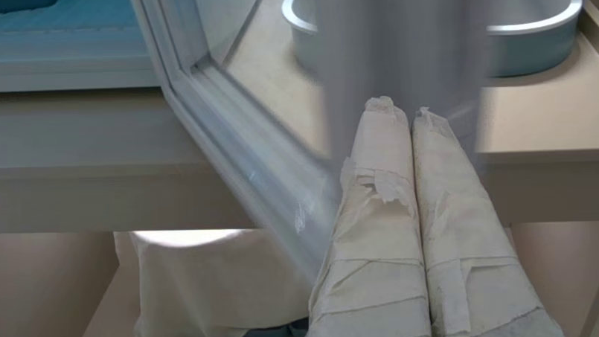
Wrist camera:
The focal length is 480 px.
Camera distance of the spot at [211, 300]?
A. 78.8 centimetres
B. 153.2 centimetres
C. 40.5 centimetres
A.
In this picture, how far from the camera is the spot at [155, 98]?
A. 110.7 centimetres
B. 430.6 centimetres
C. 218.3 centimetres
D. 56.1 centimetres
D.
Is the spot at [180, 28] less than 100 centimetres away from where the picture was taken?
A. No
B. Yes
B.
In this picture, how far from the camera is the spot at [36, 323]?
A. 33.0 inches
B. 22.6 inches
A.
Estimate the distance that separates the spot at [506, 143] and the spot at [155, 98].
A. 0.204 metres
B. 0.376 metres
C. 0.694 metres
B.
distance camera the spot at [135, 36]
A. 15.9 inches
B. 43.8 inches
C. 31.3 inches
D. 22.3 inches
D.
